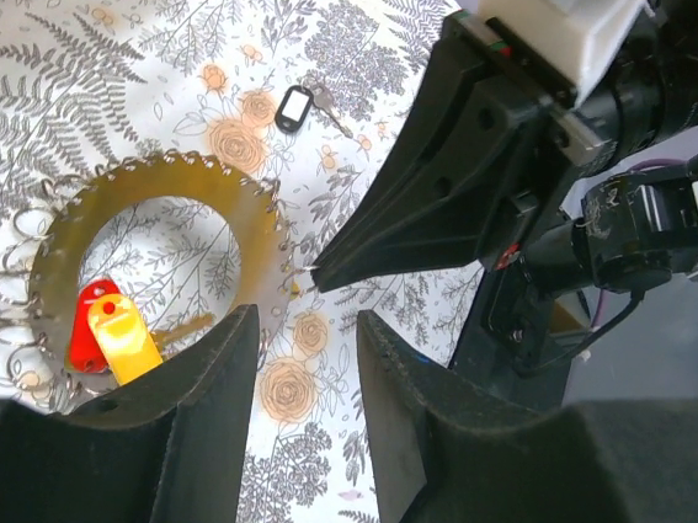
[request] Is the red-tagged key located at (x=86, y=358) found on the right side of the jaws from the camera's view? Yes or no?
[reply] no
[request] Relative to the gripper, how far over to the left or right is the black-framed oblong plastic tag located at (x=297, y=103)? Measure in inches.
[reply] 0.4 inches to the left
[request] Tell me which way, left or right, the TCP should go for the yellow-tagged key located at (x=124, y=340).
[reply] left
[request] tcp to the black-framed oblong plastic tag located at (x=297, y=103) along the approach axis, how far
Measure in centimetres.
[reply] 25.6 centimetres
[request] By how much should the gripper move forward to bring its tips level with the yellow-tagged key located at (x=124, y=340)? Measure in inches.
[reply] 1.1 inches
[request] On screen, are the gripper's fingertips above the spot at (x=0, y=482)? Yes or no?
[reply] yes
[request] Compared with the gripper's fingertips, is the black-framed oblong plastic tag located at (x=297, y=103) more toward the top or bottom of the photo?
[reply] top
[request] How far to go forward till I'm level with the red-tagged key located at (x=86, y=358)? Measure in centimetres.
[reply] 2.8 centimetres
